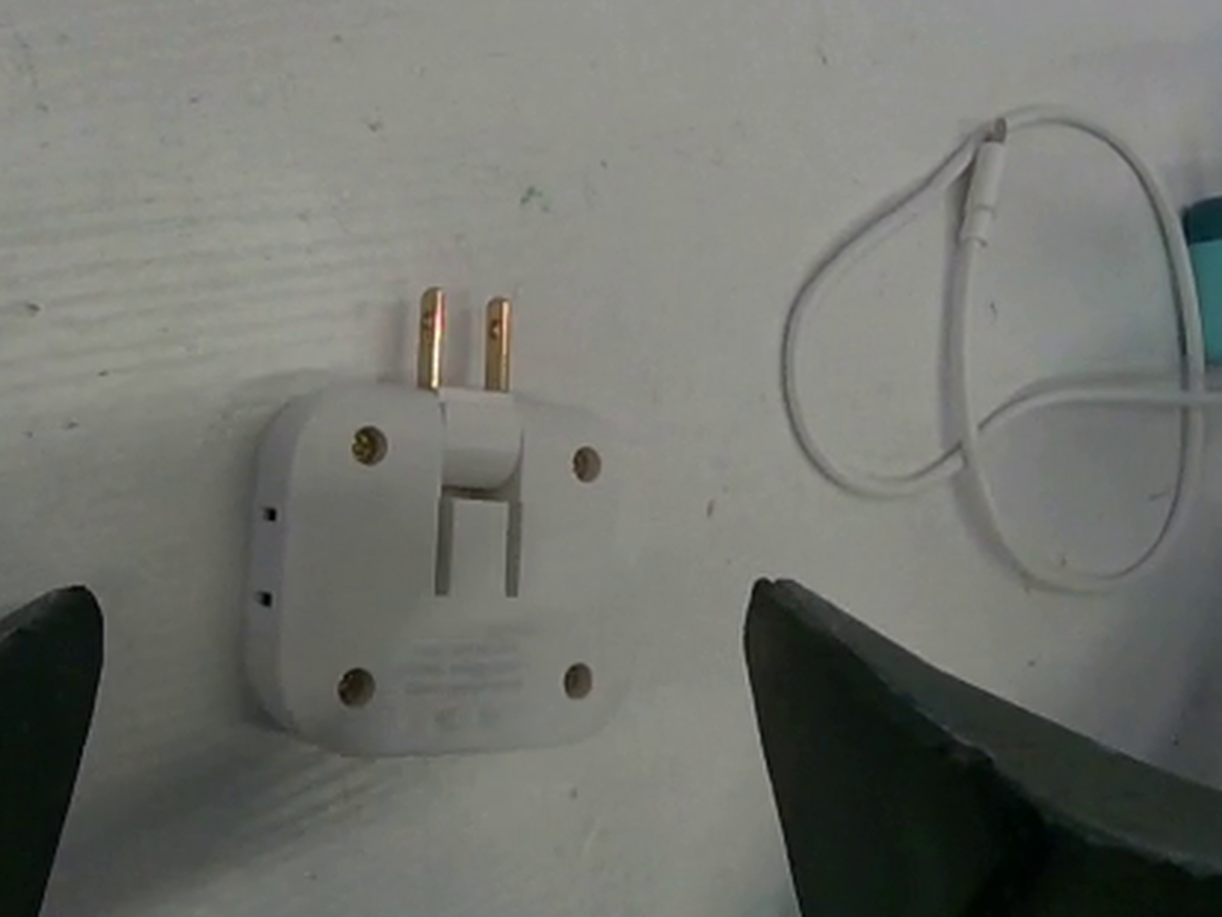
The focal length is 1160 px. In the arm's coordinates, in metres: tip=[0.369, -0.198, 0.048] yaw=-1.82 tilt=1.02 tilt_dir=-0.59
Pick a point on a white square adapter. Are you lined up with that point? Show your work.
White square adapter: pixel (433, 522)
Going straight down, the gripper lands at: (346, 591)
Error right in the image ≈ 0.014 m
Error up in the image ≈ 0.010 m
Image right, in the arm's axes = (cos(yaw), sin(yaw)) = (cos(-1.82), sin(-1.82)) = (-0.247, -0.969)
Image up, in the arm's axes = (-sin(yaw), cos(yaw)) = (0.969, -0.247)
Move = error right × image right + error up × image up = 0.014 × (-0.247, -0.969) + 0.010 × (0.969, -0.247) = (0.006, -0.016) m
Target = tip + move = (0.369, -0.198) + (0.006, -0.016) = (0.375, -0.214) m
Length of the move = √(0.006² + (-0.016)²) = 0.017 m
Lined up (within 0.02 m)? 0.017 < 0.02, so yes
